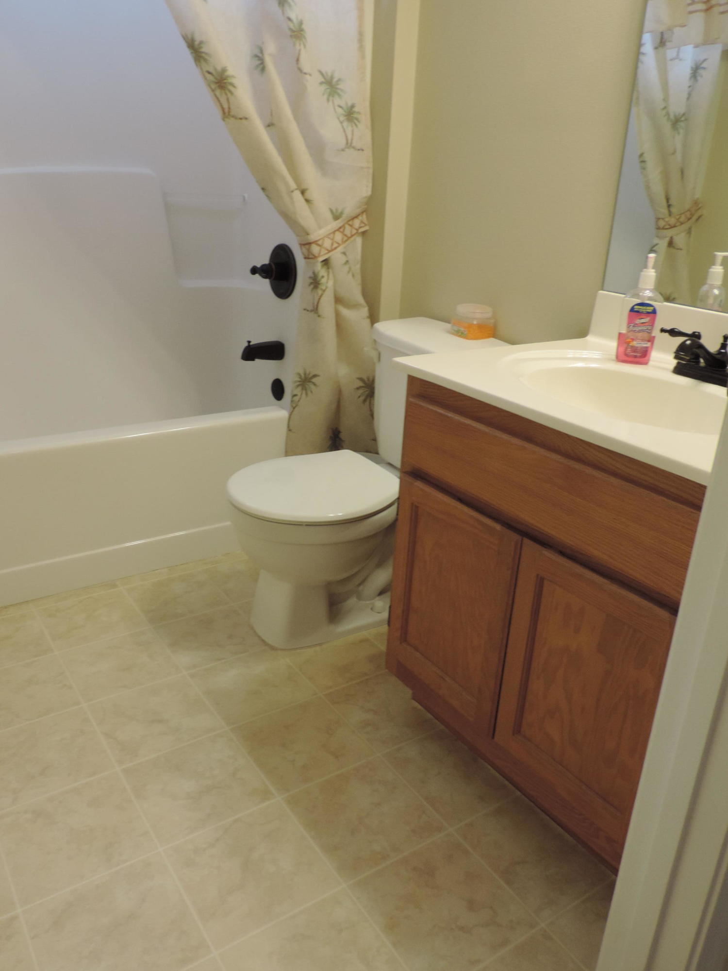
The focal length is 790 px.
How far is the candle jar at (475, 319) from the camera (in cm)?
198.4
